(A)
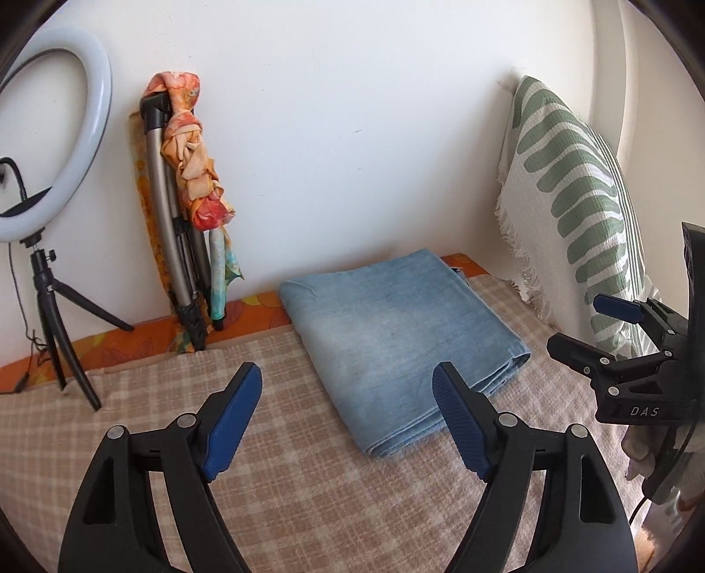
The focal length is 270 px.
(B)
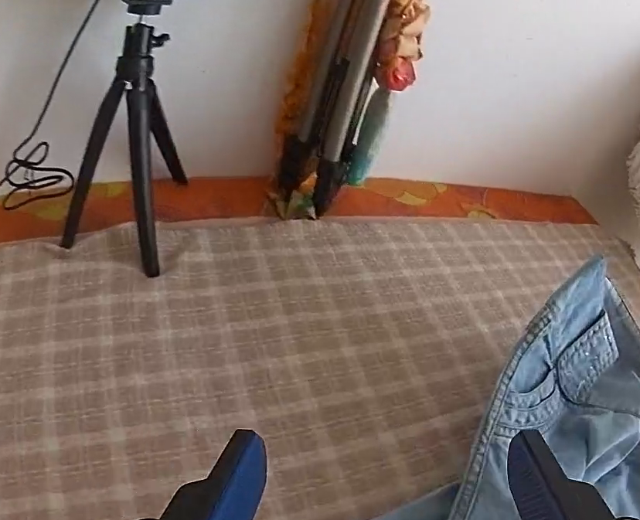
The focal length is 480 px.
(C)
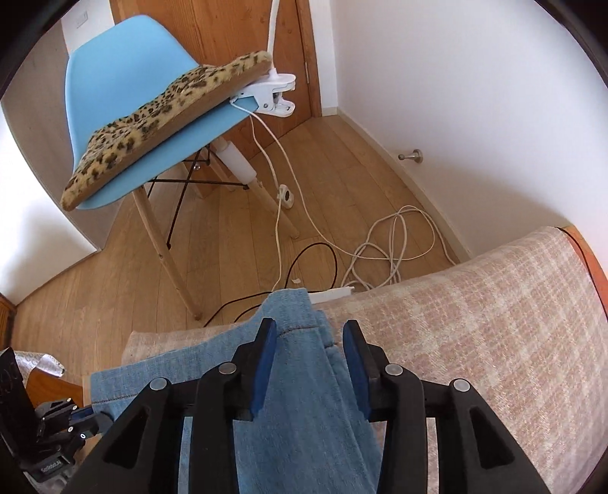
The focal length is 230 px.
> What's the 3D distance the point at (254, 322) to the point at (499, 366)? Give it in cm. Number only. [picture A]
31.3
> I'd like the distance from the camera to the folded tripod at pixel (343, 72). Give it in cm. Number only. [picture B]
42.2
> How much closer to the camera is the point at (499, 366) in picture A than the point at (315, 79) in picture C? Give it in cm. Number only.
68.6
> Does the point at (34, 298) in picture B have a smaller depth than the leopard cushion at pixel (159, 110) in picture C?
No.
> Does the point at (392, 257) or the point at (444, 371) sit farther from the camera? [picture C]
point at (392, 257)
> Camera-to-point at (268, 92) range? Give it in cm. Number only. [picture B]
47.8
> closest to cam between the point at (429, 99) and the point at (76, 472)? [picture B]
point at (76, 472)
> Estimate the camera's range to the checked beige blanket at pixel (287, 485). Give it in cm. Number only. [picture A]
19.4
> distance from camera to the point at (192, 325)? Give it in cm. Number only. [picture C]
57.7
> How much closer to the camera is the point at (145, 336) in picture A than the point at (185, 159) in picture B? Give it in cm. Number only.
19.4
